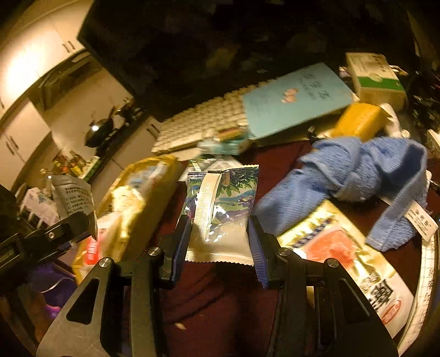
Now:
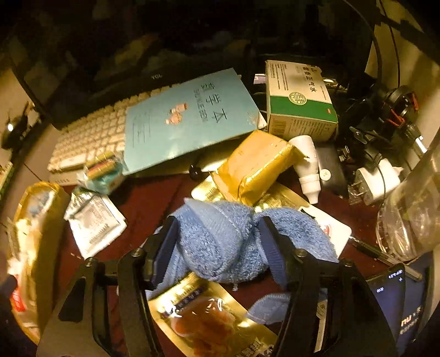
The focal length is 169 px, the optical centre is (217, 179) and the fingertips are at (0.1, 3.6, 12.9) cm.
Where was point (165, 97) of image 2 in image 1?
[275, 85]
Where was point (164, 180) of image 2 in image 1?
[285, 146]
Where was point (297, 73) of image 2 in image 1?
[370, 60]
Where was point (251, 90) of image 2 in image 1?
[340, 80]
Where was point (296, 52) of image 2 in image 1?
[361, 47]
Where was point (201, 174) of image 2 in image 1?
[316, 138]
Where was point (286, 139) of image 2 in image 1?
[375, 104]
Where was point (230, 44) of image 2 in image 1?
[309, 45]
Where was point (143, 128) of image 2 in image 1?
[261, 107]
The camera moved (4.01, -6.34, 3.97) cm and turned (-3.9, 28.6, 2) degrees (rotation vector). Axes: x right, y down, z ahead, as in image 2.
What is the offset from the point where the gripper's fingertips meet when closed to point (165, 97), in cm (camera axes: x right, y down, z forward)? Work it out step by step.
Same point in image 1: (275, 85)
Lens distortion: too large to triangulate
Depth by eye ≈ 20.9 cm
Right of the camera ≈ -7.2 cm
Down from the camera ≈ -11.4 cm
Offset = (right, down, depth) - fingertips = (-7.2, -11.4, 20.9) - (0.1, 3.6, 12.9) = (-7.3, -15.0, 8.0) cm
Between the fingers? no
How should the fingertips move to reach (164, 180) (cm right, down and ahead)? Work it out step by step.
Same point in image 1: (285, 146)
Lens distortion: small
With the camera's turn undone = (285, 146) rotated by (3.9, -28.6, -2) degrees = (196, 135)
Disparity in y = 135 - 180 = -45 px
Pixels from centre = 135 - 179 = -44 px
Depth = (focal length * move down - pixels from centre * move ahead) / disparity = (169 * (-6.34) - (-44) * 3.97) / (-45) = (-1071.46 - (-174.68)) / (-45) = -896.78 / (-45) = 19.9 cm
Right of the camera ≈ -6.5 cm
Down from the camera ≈ 0.1 cm
Offset = (right, down, depth) - fingertips = (-6.5, 0.1, 19.9) - (0.1, 3.6, 12.9) = (-6.6, -3.5, 7.0) cm
Between the fingers? no
